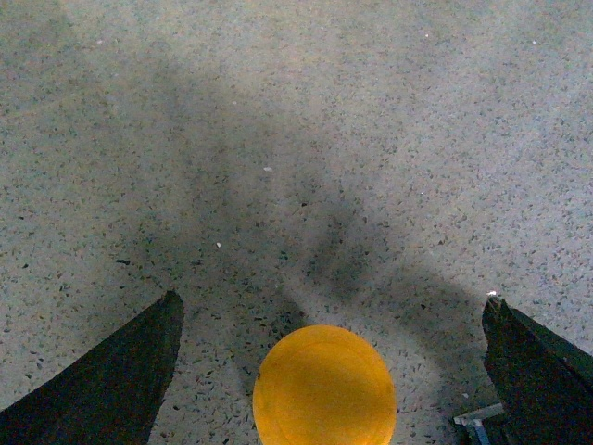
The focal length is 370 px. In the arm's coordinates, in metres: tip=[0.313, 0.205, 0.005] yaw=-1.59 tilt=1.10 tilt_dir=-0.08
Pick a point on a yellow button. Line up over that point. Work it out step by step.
Yellow button: pixel (324, 391)
Spot straight below the gripper: (290, 369)
Error right in the image ≈ -0.002 m
Error up in the image ≈ -0.021 m
Image right, in the arm's axes = (cos(yaw), sin(yaw)) = (cos(-1.59), sin(-1.59)) = (-0.019, -1.000)
Image up, in the arm's axes = (-sin(yaw), cos(yaw)) = (1.000, -0.019)
Move = error right × image right + error up × image up = -0.002 × (-0.019, -1.000) + (-0.021) × (1.000, -0.019) = (-0.021, 0.002) m
Target = tip + move = (0.313, 0.205) + (-0.021, 0.002) = (0.292, 0.207) m
Distance to move = √((-0.021)² + 0.002²) = 0.021 m
Lined up to begin with (within 0.02 m)? 0.021 ≥ 0.02, so no
